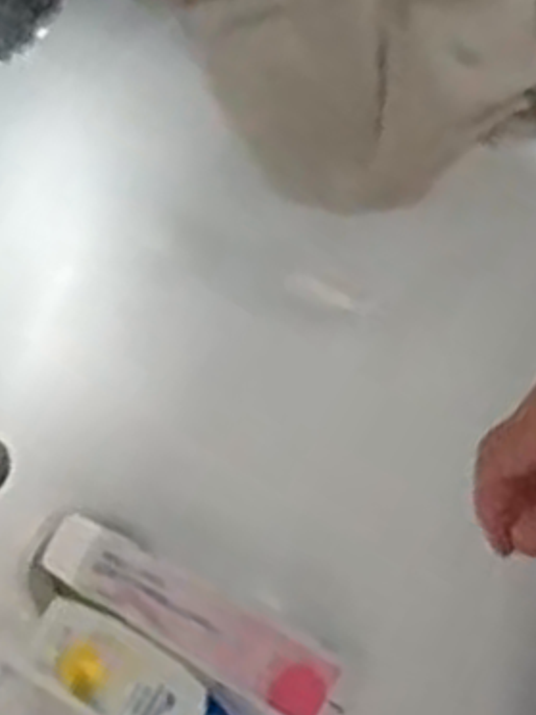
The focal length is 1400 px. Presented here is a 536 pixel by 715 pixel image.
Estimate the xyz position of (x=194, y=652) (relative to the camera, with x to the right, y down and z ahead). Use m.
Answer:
(-0.039, 0.157, 0.766)

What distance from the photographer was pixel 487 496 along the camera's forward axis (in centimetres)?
53.6

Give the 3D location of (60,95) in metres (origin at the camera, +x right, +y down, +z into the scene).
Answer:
(-0.116, -0.146, 0.767)

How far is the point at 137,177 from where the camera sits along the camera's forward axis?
30.90 inches

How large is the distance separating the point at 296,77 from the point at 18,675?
353 mm

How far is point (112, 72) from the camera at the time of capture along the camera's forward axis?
76.6 centimetres

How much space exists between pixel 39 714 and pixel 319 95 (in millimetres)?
361

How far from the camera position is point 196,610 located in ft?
2.51

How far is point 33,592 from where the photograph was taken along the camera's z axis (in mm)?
786

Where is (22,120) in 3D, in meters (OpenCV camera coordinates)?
(-0.137, -0.132, 0.766)

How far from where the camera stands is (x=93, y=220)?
0.79 metres

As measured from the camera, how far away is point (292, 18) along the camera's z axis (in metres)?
0.70

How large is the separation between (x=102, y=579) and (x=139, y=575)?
2.1cm

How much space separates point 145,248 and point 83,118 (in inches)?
3.21

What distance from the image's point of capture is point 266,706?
0.76 m

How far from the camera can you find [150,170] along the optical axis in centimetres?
78.4

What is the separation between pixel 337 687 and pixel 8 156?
338 mm

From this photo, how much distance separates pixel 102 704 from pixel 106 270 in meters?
0.23
